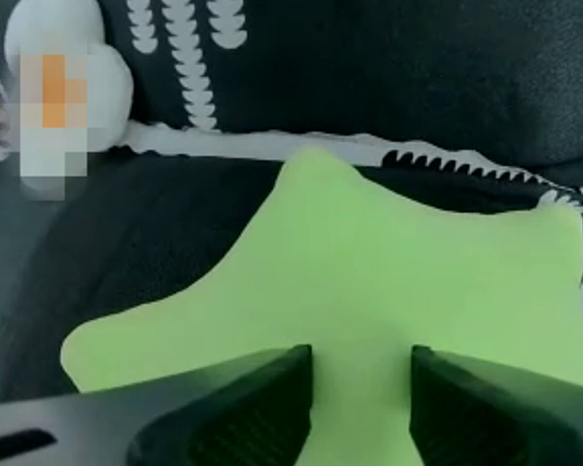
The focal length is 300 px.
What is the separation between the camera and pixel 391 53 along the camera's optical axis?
0.255 metres

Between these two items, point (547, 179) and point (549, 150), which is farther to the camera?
point (547, 179)

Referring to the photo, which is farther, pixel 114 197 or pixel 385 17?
pixel 114 197

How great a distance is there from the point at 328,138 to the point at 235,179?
0.120 metres

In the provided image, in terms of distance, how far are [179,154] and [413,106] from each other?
12.34 inches

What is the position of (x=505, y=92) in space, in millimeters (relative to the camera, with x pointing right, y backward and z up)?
(202, -230, 136)

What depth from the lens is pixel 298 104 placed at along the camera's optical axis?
1.115ft

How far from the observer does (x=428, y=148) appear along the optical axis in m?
0.315

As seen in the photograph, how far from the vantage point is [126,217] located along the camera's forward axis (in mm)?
369

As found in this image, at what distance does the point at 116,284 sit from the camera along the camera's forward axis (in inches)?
12.36

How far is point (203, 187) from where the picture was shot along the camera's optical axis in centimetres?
36.4

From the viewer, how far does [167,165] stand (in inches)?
16.09

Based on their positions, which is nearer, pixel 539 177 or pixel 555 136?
pixel 555 136

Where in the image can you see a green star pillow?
(385,284)

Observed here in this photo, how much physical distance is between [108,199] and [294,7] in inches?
13.01

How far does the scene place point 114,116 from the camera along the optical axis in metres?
0.397

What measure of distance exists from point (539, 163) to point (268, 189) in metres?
0.306

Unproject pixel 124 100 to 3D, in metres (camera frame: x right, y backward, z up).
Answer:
(-0.235, -0.390, 0.173)
